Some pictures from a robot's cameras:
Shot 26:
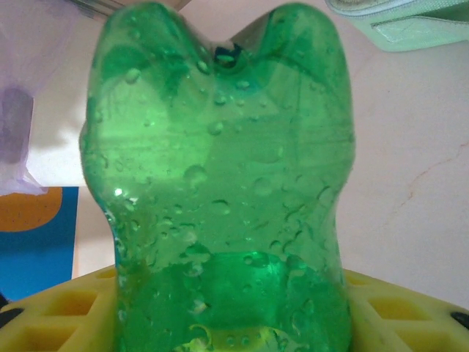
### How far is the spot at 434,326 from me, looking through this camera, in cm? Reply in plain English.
The spot at 434,326 appears at a camera distance of 5.8 cm.

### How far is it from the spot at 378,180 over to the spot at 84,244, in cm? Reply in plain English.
The spot at 378,180 and the spot at 84,244 sit about 61.8 cm from each other.

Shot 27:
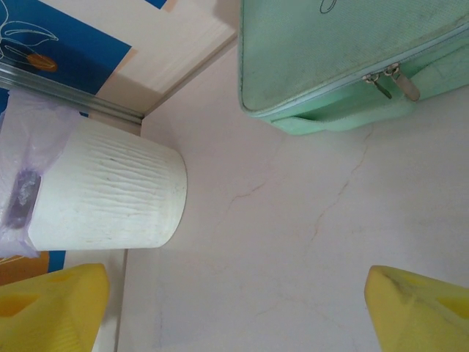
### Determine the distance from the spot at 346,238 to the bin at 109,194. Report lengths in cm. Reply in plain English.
Measured point to point, the spot at 346,238 and the bin at 109,194 are 35.4 cm apart.

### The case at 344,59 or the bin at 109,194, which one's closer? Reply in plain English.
Of the case at 344,59 and the bin at 109,194, the one nearer the lens is the case.

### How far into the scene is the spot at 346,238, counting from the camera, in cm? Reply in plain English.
The depth at the spot at 346,238 is 30.3 cm.

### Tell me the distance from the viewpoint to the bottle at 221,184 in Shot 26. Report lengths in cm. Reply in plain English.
The photo places the bottle at 221,184 in Shot 26 at a depth of 5.8 cm.

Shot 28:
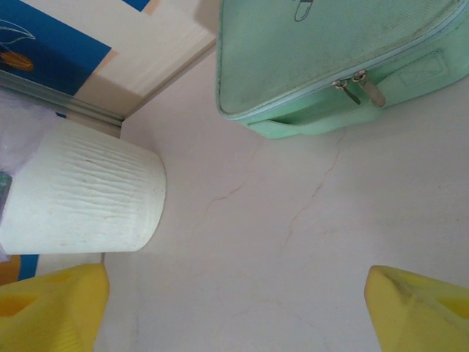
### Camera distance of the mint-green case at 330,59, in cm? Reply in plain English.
From the lens, the mint-green case at 330,59 is about 24.5 cm away.

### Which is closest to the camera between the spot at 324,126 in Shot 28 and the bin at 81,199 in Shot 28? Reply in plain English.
The spot at 324,126 in Shot 28 and the bin at 81,199 in Shot 28 differ in depth, and the closer of them is the spot at 324,126 in Shot 28.

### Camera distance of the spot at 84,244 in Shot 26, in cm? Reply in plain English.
The spot at 84,244 in Shot 26 appears at a camera distance of 64.0 cm.

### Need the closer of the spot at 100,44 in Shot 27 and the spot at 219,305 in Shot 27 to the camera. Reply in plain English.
Out of the spot at 100,44 in Shot 27 and the spot at 219,305 in Shot 27, closest to the camera is the spot at 219,305 in Shot 27.

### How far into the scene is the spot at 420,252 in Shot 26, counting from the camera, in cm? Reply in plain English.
Measured from the camera, the spot at 420,252 in Shot 26 is 22.9 cm away.

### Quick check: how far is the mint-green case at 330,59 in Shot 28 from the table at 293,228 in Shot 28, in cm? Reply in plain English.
Measured point to point, the mint-green case at 330,59 in Shot 28 and the table at 293,228 in Shot 28 are 18.6 cm apart.

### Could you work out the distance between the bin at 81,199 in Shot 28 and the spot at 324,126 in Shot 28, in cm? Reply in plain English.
Going straight from the bin at 81,199 in Shot 28 to the spot at 324,126 in Shot 28 covers 37.1 cm.

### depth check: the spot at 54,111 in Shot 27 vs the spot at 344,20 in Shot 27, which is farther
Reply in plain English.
Of the spot at 54,111 in Shot 27 and the spot at 344,20 in Shot 27, the more remote from the camera is the spot at 54,111 in Shot 27.

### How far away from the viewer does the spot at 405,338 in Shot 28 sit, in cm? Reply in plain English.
The spot at 405,338 in Shot 28 appears at a camera distance of 7.4 cm.

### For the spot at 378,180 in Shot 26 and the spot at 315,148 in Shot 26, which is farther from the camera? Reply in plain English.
Between the spot at 378,180 in Shot 26 and the spot at 315,148 in Shot 26, the one lying at greater depth is the spot at 378,180 in Shot 26.

